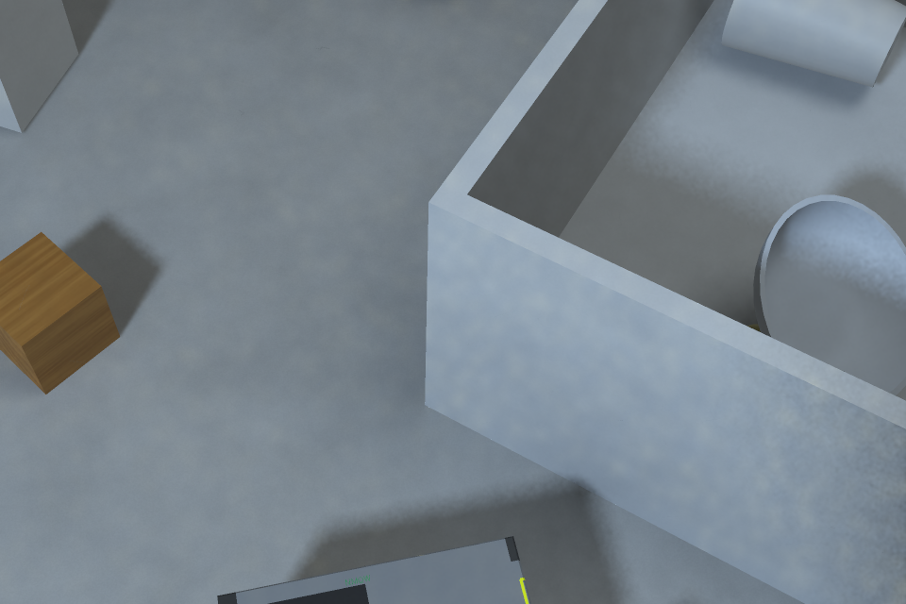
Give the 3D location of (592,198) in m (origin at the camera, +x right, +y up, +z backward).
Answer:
(0.079, 0.059, -0.714)

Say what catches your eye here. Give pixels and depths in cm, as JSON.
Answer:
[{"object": "cube", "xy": [51, 313], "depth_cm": 60.9}]

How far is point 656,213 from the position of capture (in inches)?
27.92

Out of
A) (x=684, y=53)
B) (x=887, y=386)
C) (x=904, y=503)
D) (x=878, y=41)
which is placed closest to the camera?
(x=904, y=503)

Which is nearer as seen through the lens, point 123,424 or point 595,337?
point 595,337

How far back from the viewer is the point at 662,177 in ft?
2.37

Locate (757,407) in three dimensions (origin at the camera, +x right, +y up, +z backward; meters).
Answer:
(0.119, -0.041, -0.488)

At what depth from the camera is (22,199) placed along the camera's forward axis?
2.316ft

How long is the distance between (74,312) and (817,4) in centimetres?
44.6

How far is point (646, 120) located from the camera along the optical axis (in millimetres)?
747

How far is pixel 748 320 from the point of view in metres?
0.67

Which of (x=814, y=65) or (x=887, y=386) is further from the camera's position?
(x=814, y=65)

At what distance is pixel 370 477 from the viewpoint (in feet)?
2.03

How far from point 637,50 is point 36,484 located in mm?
380

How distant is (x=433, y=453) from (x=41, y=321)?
0.20m

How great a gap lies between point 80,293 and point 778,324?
1.126 ft

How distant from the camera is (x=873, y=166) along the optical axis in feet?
2.40

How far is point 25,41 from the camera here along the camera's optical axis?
0.70m
